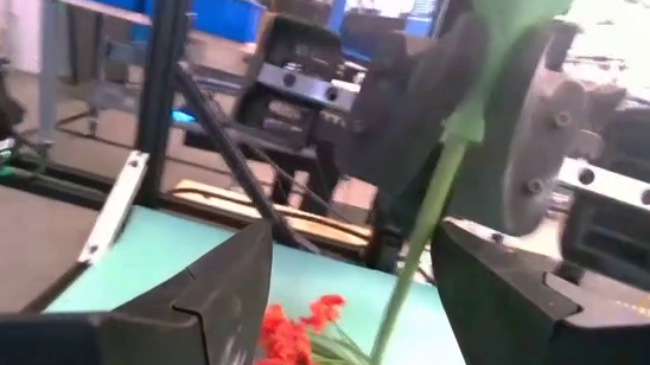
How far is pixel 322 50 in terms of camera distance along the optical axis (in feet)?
0.539

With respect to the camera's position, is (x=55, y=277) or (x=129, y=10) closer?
(x=55, y=277)

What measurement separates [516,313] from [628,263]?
10.3 cm

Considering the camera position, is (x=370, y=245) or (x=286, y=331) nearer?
(x=286, y=331)

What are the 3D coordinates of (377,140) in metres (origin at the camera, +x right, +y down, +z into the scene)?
(0.018, -0.015, 0.135)

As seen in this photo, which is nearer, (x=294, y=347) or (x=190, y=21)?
(x=294, y=347)

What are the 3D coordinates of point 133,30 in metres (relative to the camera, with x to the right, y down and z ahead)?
(-1.344, -1.069, 2.625)

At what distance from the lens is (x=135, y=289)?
16.58 inches

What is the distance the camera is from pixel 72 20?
253.9 cm

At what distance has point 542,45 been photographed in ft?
0.308

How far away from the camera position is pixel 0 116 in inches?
20.64

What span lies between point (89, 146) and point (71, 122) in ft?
1.155

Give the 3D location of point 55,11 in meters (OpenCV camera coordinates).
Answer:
(-1.412, -0.896, 1.940)

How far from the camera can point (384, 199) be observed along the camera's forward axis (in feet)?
0.416

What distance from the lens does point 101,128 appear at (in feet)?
9.262

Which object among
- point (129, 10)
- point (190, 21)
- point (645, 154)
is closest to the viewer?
point (645, 154)

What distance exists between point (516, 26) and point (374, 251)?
50.1 cm

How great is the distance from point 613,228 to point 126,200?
0.498 meters

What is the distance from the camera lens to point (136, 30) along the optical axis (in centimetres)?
263.2

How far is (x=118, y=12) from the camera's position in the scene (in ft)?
6.041

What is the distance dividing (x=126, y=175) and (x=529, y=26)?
506mm

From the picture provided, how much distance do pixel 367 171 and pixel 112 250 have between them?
0.435 meters

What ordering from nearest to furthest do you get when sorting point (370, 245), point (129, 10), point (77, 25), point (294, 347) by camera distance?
point (294, 347), point (370, 245), point (129, 10), point (77, 25)
